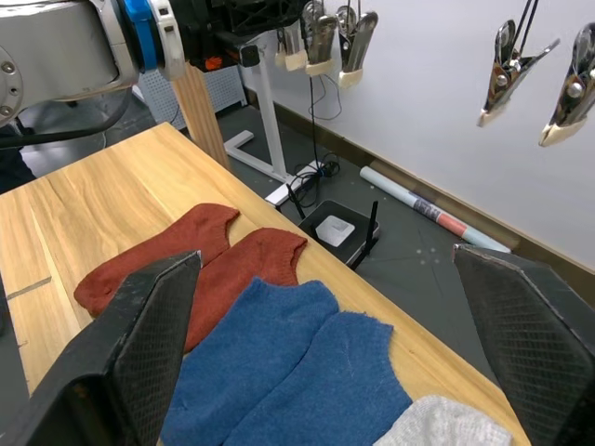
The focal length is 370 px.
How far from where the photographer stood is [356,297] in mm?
341

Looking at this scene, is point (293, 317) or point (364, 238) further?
point (364, 238)

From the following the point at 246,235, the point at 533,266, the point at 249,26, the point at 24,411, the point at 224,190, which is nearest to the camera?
the point at 24,411

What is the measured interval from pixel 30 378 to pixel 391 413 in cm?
31.1

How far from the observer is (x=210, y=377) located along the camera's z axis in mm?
290

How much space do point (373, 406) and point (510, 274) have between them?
227mm

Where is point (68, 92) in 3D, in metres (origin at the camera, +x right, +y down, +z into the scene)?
(-0.136, -0.076, 0.213)

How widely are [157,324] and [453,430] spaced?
0.852 feet

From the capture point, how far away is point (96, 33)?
0.211m

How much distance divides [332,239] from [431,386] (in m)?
0.840

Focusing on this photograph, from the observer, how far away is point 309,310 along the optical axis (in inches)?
12.65

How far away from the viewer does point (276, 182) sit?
1.475 meters

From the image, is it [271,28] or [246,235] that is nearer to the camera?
[271,28]

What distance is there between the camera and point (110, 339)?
61 millimetres

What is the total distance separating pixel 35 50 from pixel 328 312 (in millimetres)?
273

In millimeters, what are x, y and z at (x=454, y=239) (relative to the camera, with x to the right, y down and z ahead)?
(487, 60, 1124)

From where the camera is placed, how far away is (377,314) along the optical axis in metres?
0.326

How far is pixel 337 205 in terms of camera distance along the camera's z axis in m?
1.228

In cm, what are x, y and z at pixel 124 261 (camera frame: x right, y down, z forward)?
(-19.0, 4.6, 39.7)

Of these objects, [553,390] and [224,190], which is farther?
[224,190]

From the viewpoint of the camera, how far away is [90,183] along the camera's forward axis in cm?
54.1

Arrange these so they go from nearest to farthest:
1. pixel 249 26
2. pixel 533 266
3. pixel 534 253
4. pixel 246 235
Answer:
pixel 533 266
pixel 249 26
pixel 246 235
pixel 534 253

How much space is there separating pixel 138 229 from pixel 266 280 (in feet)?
0.648
